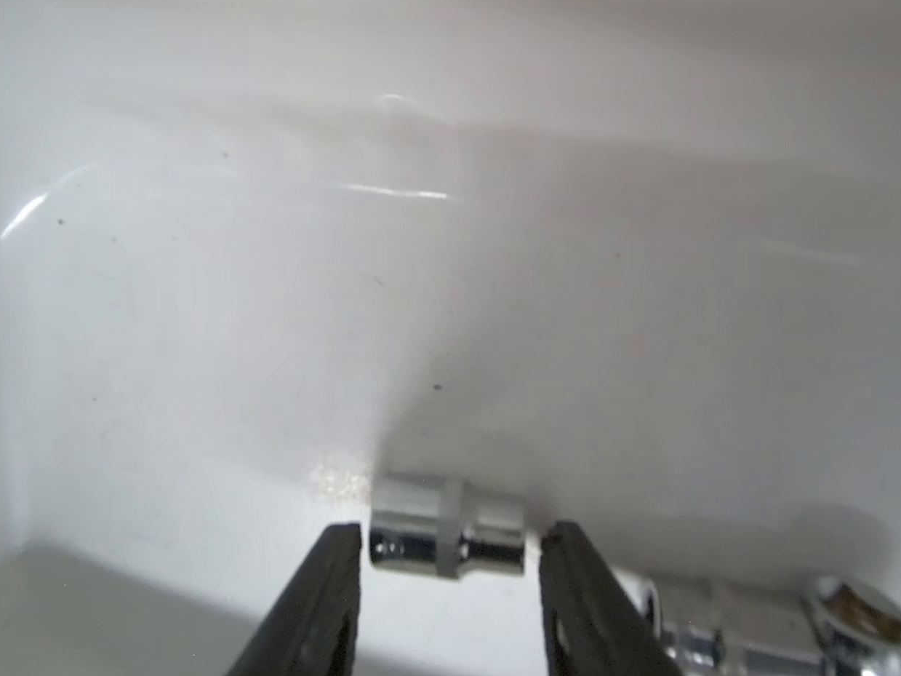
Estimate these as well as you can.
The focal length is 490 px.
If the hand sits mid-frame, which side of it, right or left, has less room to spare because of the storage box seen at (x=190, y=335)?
Left
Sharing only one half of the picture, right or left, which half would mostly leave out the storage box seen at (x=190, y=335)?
Right
